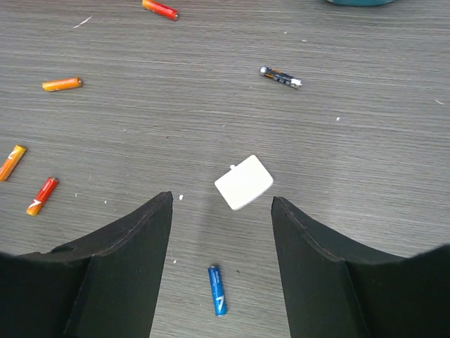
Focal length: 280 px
* **left/right shift for the orange battery located at x=74, y=82 (mm):** left by 164
* **left/right shift for the dark battery located at x=271, y=73 (mm):** right by 47
* **left/right shift for the thin red-orange battery located at x=52, y=182 (mm):** left by 179
* **forward reach from the gripper tips to the orange battery located at x=74, y=82 (mm):** 180
* **the thin red-orange battery located at x=52, y=182 distance from lens (mm):** 285
